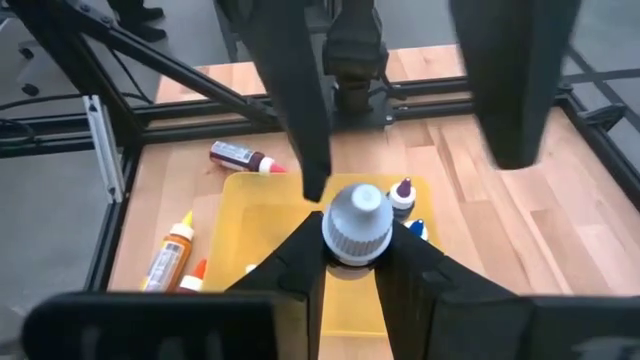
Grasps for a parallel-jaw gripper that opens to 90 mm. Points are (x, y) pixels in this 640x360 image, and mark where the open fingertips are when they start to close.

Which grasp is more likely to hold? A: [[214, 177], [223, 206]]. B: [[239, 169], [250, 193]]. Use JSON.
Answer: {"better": "B", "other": "slips"}

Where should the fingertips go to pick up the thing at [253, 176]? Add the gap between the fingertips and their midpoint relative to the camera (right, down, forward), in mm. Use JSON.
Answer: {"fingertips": [[240, 171], [255, 190]], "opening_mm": 42, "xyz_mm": [-99, 3, 453]}

